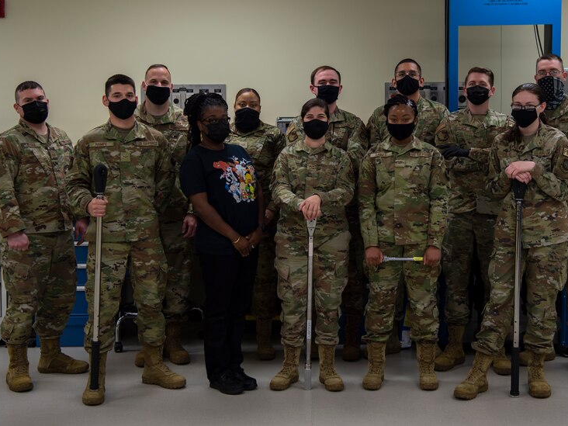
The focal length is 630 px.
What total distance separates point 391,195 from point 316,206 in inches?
18.4

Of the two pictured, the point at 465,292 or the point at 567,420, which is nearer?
the point at 567,420

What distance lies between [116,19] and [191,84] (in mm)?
854

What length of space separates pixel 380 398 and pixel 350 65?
10.0 ft

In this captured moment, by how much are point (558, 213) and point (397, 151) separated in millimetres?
911

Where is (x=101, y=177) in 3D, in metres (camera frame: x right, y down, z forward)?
(-0.91, -0.18, 3.17)

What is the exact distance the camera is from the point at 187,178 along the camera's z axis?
3.34 metres

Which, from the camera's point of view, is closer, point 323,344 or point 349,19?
point 323,344

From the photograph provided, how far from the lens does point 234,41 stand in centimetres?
549

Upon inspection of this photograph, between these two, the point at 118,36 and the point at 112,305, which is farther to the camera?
the point at 118,36

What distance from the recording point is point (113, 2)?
550cm

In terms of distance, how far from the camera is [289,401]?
3369 mm

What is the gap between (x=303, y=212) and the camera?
130 inches

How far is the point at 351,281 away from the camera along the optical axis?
4.04 m

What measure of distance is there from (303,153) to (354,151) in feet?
1.36

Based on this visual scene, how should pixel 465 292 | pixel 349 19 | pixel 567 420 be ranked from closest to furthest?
1. pixel 567 420
2. pixel 465 292
3. pixel 349 19

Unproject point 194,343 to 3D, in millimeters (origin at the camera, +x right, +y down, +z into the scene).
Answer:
(-651, 947, 4612)

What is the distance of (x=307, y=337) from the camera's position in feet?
11.3

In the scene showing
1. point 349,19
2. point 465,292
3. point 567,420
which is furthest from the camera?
point 349,19

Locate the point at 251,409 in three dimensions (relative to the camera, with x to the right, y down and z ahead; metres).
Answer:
(-0.17, 1.02, 3.28)

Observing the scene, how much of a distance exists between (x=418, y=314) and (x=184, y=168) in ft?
4.93

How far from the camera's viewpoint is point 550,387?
3479 millimetres

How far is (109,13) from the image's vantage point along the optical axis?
5.51 m
